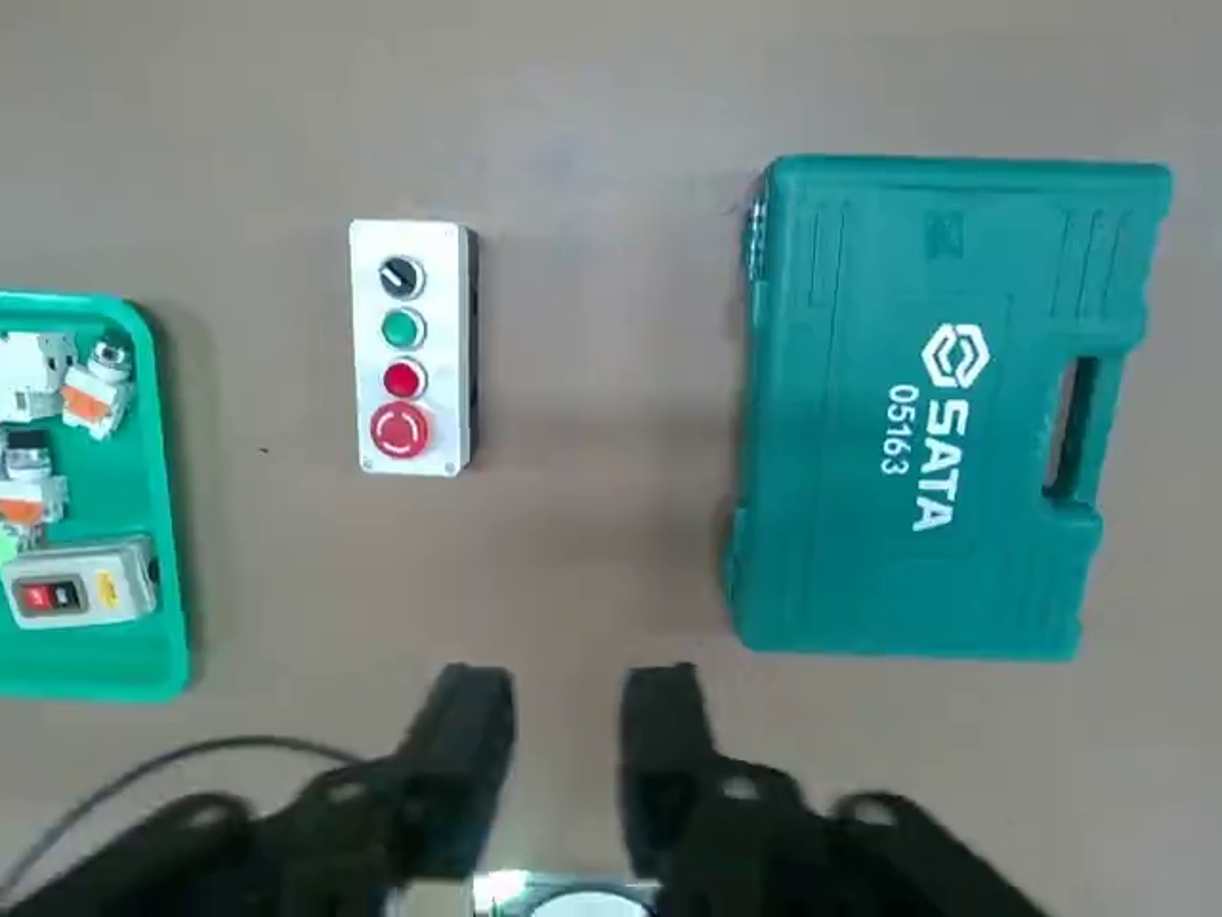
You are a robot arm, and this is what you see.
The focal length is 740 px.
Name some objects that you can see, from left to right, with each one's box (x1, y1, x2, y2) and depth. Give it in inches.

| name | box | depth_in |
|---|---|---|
| green plastic tray | [0, 292, 191, 701] | 23.3 |
| white orange electrical switch | [0, 430, 69, 529] | 22.4 |
| white orange electrical switch | [61, 332, 134, 439] | 21.6 |
| green plastic tool case | [724, 155, 1170, 659] | 18.9 |

